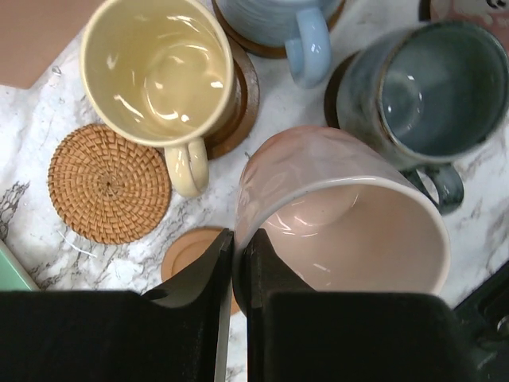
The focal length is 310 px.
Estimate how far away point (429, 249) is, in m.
0.132
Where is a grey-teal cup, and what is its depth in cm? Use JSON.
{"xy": [423, 97], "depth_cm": 25.0}
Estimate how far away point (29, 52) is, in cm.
23.1
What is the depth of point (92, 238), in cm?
28.0
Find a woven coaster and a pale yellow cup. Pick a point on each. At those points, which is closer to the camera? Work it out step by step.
Woven coaster: at (108, 182), depth ≈ 27.3 cm
Pale yellow cup: at (156, 61), depth ≈ 24.2 cm
Comparison: 24.2 < 27.3
Closer to the camera: pale yellow cup
